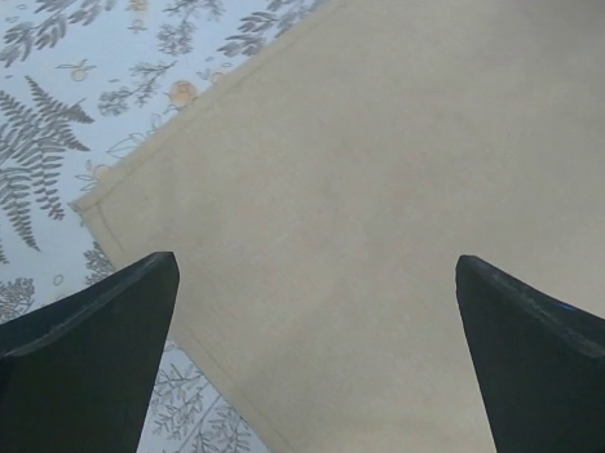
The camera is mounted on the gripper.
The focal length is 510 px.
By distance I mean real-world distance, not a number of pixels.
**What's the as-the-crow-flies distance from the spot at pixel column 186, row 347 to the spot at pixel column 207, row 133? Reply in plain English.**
I'd say 137 millimeters.

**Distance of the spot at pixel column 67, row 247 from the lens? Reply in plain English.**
308 millimeters or so.

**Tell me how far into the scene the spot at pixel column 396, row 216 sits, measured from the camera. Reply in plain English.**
It's roughly 351 millimeters from the lens.

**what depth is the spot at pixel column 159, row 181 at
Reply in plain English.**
That's 324 millimeters.

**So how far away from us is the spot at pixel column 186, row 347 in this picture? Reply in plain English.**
Around 313 millimeters.

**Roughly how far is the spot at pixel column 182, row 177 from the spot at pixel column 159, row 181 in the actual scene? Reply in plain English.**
That's roughly 15 millimeters.

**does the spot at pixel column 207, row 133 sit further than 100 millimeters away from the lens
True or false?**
True.

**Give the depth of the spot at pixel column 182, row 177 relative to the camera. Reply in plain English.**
That's 327 millimeters.

